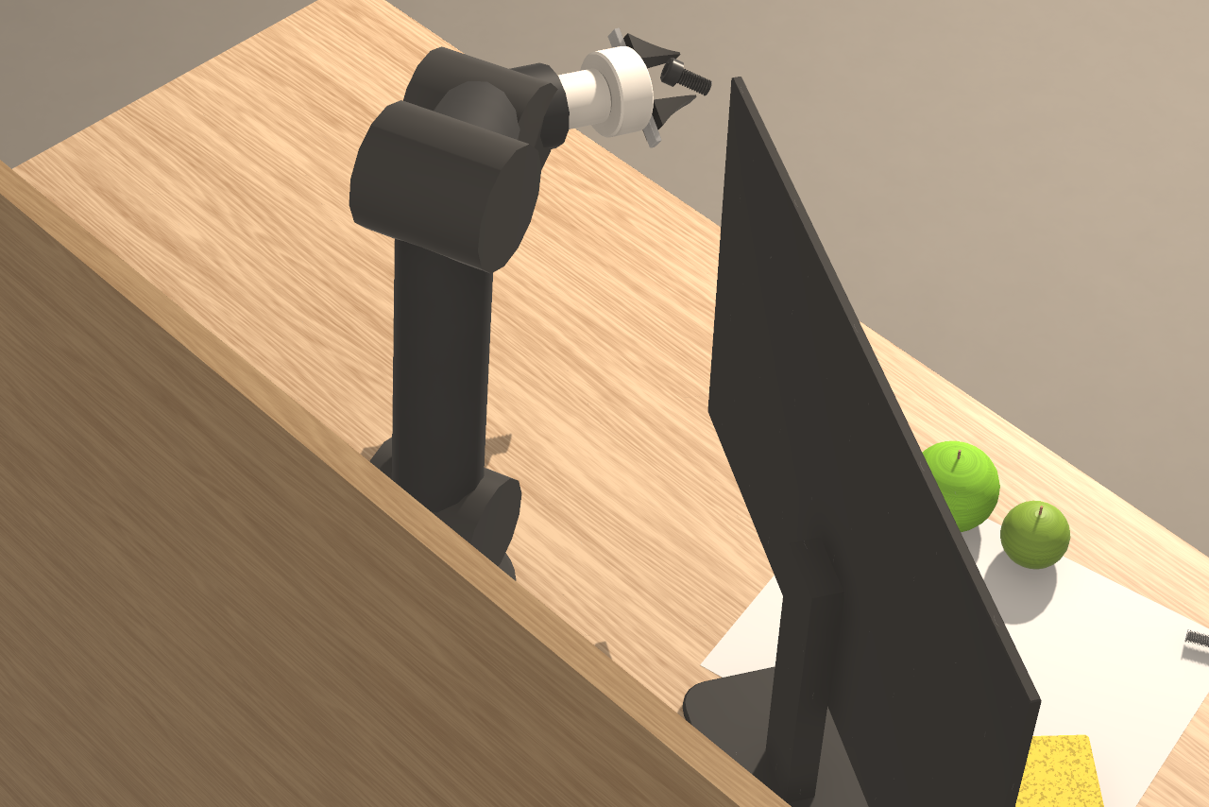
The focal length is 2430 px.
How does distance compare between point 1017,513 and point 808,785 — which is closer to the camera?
point 808,785

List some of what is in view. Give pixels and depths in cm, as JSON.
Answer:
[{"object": "bolt", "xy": [684, 77], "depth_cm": 226.2}]

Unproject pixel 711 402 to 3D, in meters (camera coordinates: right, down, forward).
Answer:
(0.093, -0.001, 2.112)

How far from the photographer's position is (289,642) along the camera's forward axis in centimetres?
167.8

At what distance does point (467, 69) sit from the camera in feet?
7.02

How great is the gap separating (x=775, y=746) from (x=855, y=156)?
5.711 ft

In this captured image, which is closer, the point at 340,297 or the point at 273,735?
the point at 273,735

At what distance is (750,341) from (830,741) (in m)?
0.35

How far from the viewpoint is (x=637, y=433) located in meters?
2.29

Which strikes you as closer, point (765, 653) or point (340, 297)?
point (765, 653)

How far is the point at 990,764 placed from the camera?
1.55 m

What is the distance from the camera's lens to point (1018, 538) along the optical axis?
215.3cm

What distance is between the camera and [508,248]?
6.042 ft

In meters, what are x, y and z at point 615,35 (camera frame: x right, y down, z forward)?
(0.010, -0.340, 2.246)

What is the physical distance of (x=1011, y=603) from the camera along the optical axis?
7.086ft

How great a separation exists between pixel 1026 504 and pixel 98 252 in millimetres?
931

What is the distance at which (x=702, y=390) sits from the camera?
233.2 cm

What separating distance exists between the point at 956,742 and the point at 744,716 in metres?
0.46
